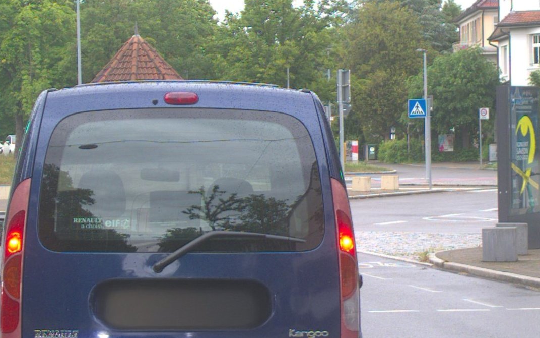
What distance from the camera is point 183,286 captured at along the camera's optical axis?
22.8 ft

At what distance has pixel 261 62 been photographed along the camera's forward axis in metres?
77.3

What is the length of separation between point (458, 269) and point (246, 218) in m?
16.0

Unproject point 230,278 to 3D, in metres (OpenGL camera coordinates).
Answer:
(-0.16, -0.45, -7.06)

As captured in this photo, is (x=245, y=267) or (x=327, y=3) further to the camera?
(x=327, y=3)

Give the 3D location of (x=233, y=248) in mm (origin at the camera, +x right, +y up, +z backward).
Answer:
(-148, -327, -7109)

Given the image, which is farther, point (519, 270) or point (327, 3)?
point (327, 3)

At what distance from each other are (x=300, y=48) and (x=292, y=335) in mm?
69663

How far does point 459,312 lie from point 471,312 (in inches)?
5.1

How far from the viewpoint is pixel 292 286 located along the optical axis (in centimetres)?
708

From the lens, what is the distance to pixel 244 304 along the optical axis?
7.05m

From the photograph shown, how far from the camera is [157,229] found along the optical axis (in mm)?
7057

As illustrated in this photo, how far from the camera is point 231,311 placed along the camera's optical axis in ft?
23.1

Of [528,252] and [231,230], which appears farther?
[528,252]

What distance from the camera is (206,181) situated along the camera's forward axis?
7.08m

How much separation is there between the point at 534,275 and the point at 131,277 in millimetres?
14346

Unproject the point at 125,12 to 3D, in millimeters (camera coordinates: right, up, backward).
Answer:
(-6663, 7127, -79206)

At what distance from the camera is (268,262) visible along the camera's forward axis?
7054 mm

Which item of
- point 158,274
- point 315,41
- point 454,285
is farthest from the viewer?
point 315,41

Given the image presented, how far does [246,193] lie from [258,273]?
0.33m

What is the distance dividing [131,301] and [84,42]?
73059 mm

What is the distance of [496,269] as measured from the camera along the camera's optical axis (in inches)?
857

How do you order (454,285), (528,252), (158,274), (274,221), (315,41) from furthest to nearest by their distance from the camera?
(315,41)
(528,252)
(454,285)
(274,221)
(158,274)
